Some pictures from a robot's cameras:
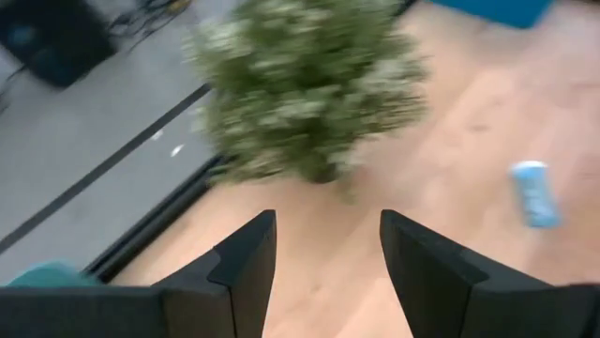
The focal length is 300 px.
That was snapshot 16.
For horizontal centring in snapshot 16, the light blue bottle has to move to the left.
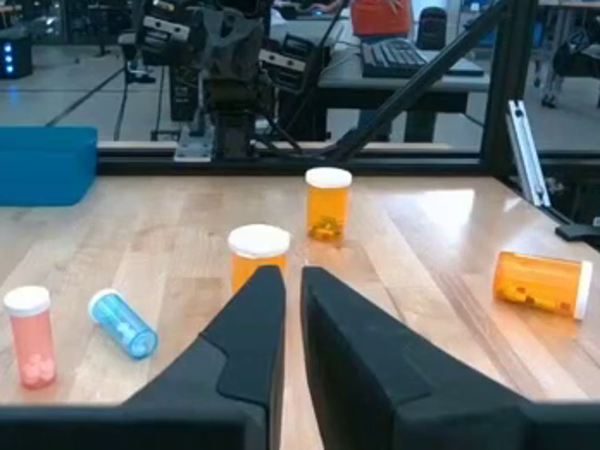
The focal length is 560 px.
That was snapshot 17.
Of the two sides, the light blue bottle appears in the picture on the left.
